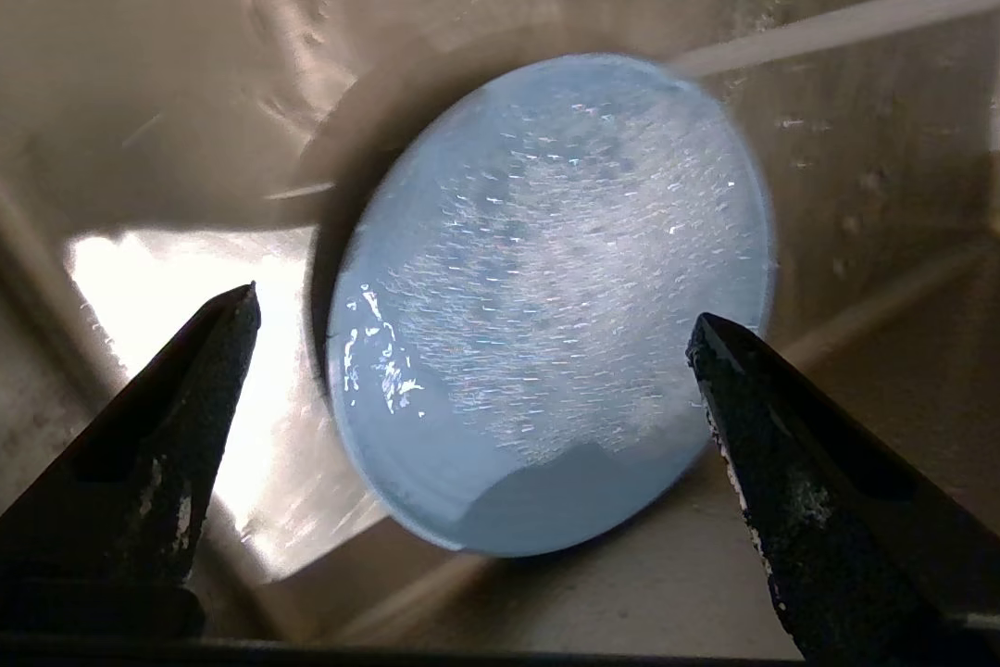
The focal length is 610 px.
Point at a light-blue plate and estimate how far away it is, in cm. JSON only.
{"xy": [557, 306], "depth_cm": 24.0}
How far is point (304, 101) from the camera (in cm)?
20.0
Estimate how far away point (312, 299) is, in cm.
21.9
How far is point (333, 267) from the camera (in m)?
0.22
